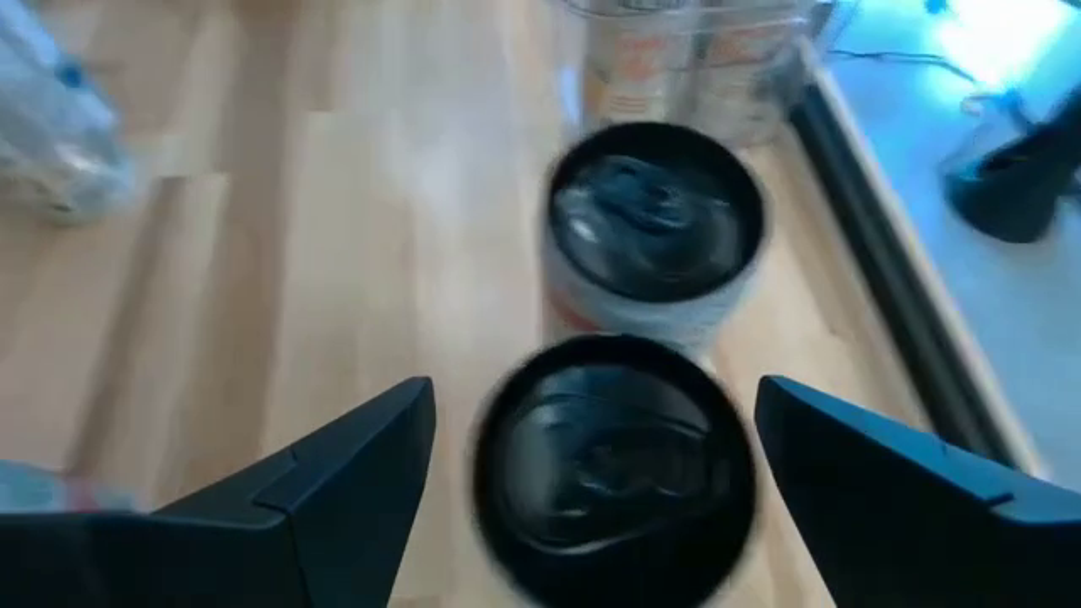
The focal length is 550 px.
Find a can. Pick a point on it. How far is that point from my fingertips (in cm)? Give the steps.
Where the fingertips would meet: pixel (605, 401), depth ≈ 10.9 cm
Can: pixel (654, 237), depth ≈ 13.1 cm
Ahead = object depth − fingertip depth = 13.1 − 10.9 = 2.2 cm
Right of the fingertips ≈ 1.4 cm
Down from the fingertips ≈ -3.5 cm
Total distance = √(ahead² + right² + down²) = √(2.2² + 1.4² + (-3.5)²) = 4.4 cm
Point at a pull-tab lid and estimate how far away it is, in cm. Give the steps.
Pixel: (613, 473)
Edges: (473, 472), (752, 472)
Size in pixels = 752 − 473 = 279 px
Real size ≈ 5.2 cm
Depth = focal length × real size ÷ size in pixels = 550 × 5.2 ÷ 279 = 10.3 cm
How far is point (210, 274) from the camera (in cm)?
30.6
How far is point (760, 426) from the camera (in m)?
0.107
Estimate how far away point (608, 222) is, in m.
0.133
